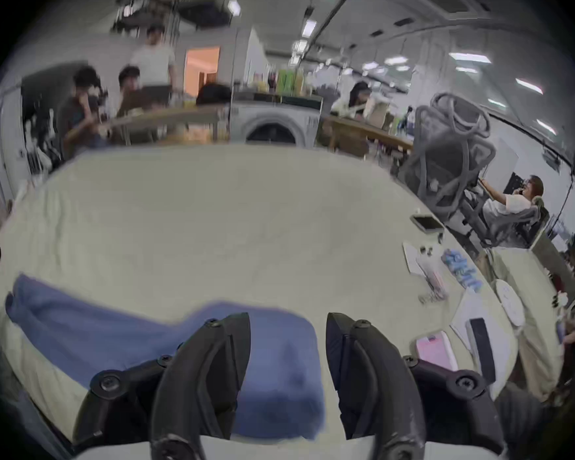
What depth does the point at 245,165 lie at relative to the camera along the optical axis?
611 millimetres

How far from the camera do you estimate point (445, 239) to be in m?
0.451

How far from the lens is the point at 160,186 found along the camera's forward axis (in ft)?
1.447

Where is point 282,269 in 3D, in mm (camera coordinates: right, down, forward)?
(-8, 62, 294)

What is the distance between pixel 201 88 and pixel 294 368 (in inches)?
55.21

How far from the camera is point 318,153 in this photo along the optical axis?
2.940ft

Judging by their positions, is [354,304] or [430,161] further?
[430,161]

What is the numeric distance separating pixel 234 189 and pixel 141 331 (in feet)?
1.272

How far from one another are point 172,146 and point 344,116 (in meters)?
1.092

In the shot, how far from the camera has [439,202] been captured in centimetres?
87.5

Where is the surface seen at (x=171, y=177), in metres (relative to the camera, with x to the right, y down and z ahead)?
(-0.353, -0.161, 0.486)

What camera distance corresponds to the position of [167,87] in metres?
1.028

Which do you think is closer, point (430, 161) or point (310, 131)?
point (430, 161)

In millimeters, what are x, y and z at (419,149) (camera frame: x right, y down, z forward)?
(780, -480, 861)

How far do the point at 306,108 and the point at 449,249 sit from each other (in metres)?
1.106

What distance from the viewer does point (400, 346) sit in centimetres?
20.5

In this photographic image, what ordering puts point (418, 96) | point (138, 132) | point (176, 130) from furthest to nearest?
1. point (418, 96)
2. point (176, 130)
3. point (138, 132)

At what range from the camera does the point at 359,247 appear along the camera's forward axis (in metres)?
0.360

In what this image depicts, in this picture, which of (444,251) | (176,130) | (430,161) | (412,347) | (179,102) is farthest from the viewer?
(176,130)

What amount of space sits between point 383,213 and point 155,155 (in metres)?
0.911

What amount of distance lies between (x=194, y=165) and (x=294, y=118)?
0.792 metres

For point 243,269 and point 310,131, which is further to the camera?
point 310,131

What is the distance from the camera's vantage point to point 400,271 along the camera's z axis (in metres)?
0.321
